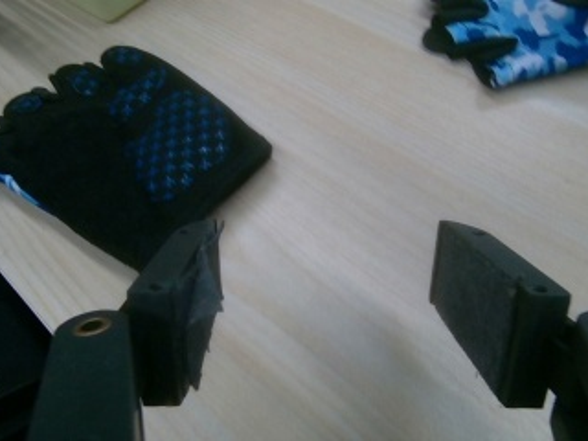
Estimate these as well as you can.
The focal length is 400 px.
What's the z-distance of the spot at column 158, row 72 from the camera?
176 mm
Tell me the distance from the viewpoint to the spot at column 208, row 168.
150 mm
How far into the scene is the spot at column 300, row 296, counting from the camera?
136 mm
